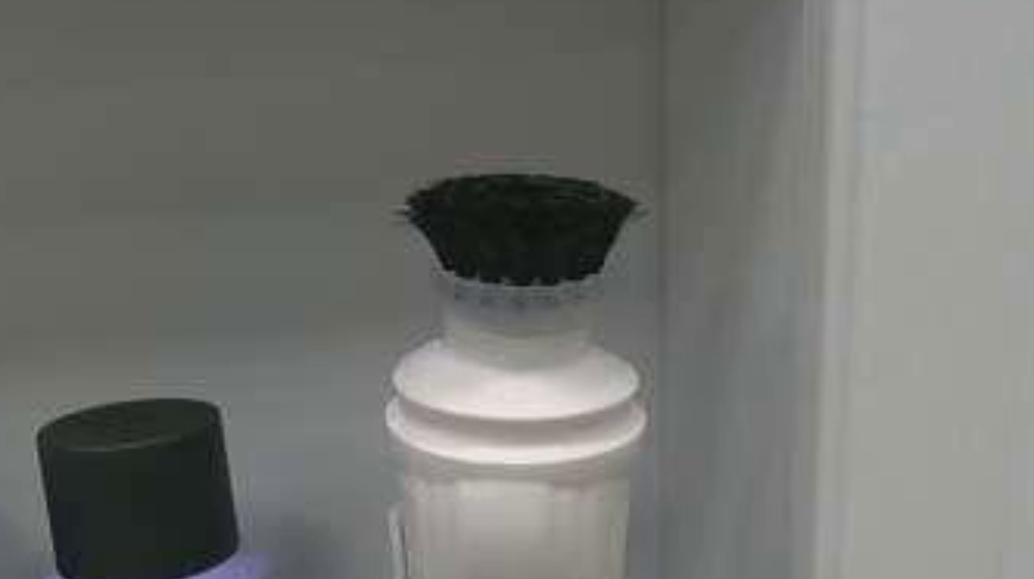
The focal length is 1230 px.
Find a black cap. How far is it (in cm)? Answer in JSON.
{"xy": [138, 490], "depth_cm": 22.1}
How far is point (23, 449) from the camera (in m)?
0.282
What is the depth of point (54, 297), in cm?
27.3
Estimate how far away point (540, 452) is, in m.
0.160
